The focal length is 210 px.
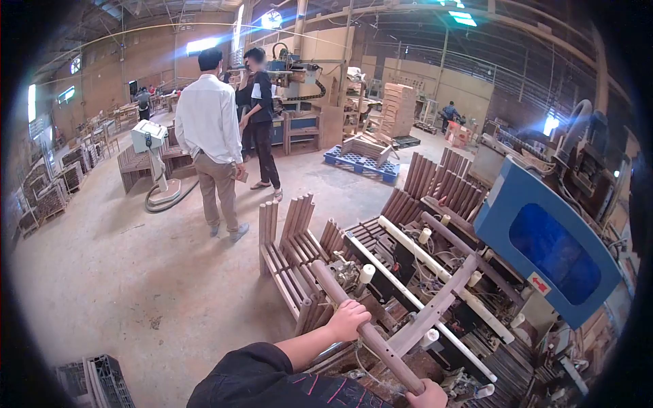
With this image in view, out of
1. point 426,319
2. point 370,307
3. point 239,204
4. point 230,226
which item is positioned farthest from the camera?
point 239,204

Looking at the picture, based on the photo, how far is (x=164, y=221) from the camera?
1.904 meters

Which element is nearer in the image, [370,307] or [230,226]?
[370,307]

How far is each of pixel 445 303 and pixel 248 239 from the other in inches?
67.44

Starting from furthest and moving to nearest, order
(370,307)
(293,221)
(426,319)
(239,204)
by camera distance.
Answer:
(239,204), (293,221), (370,307), (426,319)

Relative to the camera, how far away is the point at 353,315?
0.491m

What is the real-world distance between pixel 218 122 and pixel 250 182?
4.645 ft

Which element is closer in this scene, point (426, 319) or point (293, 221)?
point (426, 319)

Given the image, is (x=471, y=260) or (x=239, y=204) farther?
(x=239, y=204)

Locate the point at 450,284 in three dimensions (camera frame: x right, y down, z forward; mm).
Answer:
(451, 290, 628)

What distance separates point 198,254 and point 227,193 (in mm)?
642

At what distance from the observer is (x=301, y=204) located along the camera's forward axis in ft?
4.488

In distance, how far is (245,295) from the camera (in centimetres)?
138.5

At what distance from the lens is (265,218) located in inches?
48.72

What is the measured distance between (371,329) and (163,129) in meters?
2.739

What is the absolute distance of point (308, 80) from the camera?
10.382 ft

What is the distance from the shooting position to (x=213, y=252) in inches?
64.69

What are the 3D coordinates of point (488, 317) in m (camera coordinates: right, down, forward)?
(0.616, 0.428, 0.531)

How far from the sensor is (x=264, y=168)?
2325 mm

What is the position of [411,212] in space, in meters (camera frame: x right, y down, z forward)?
(0.644, 0.059, 1.511)

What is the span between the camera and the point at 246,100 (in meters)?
2.089

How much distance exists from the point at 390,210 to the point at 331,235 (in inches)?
24.51

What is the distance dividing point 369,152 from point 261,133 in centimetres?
182.3
